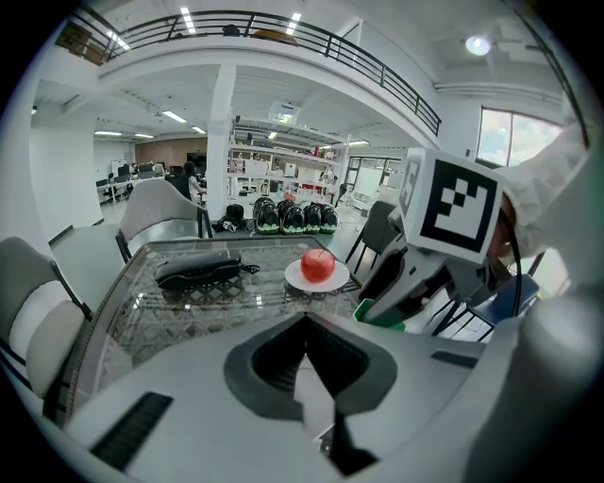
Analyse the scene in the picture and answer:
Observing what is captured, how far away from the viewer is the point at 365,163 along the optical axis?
5.26m

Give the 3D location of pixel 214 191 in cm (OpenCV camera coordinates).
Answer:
(-127.0, -73.2, 183.9)

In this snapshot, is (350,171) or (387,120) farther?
(350,171)

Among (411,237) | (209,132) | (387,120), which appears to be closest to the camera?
(411,237)

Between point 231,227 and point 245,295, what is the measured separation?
1.73 meters

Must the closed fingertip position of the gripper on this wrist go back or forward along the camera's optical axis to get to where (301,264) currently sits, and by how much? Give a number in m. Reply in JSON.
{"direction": "forward", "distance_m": 0.203}

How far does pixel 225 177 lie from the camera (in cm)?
185.9

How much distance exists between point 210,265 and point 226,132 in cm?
212.1

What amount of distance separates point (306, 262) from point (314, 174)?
7.369ft

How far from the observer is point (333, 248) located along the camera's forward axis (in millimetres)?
1931

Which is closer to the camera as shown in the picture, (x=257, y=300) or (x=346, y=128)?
(x=257, y=300)

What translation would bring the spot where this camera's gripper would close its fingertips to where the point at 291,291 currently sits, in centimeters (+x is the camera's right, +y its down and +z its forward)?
(-3.1, 6.2, 20.5)

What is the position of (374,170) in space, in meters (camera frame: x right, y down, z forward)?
(2.874, -2.834, 4.929)

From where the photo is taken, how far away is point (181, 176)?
1.79 m

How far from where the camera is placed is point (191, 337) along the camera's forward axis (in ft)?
0.56

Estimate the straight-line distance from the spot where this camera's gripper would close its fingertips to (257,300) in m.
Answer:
0.20

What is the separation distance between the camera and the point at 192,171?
196.0cm

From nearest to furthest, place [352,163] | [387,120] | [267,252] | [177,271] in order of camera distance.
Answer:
[177,271], [267,252], [387,120], [352,163]

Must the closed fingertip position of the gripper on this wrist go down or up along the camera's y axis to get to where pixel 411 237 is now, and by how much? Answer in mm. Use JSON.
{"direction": "up", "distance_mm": 57}

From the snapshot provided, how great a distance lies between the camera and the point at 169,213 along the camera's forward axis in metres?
0.70

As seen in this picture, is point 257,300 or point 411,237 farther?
point 257,300

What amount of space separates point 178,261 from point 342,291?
1.220ft

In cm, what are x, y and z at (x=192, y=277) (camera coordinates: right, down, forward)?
(-20.8, 7.0, 23.1)

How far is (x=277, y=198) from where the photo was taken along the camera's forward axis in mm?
2560

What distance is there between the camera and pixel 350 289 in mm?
349

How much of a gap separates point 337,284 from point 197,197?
111.90 inches

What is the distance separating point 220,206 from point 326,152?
2.00 metres
